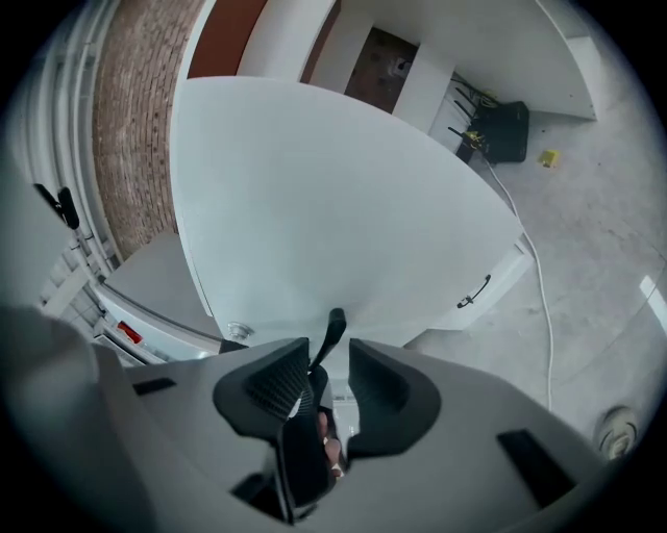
Operator: Where along the depth axis is the spot at pixel x=463, y=360, counting from the camera (cm)? Round it. Format: JSON
Robot: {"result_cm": 37}
Operator: The spot at pixel x=192, y=320 is how far from the camera (cm)? Round it. Format: JSON
Robot: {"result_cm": 44}
Operator: For this image, determine the depth of the spot at pixel x=472, y=325. [cm] Round it. Format: JSON
Robot: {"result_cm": 41}
Operator: Work out how far the spot at pixel x=192, y=320 is from the spot at pixel x=447, y=140. [cm] Round it. Format: JSON
Robot: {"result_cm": 117}
Operator: Is the spot at pixel x=447, y=140 farther from the camera than the spot at pixel x=187, y=274, or is it the other way around? Format: JSON
Robot: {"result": "spot at pixel x=187, y=274"}
Operator: Give me the direct distance from the spot at pixel x=191, y=289 to the spot at pixel x=463, y=360. [cm] Round it. Format: JSON
Robot: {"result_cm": 103}
Operator: How far back from the lens is the spot at pixel x=200, y=308 (cm)? Round it. Format: JSON
Robot: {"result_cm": 48}
Operator: Report the point-to-point distance between the spot at pixel x=200, y=308 and the spot at pixel x=187, y=274. [cm] Round it. Format: JSON
Robot: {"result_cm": 21}
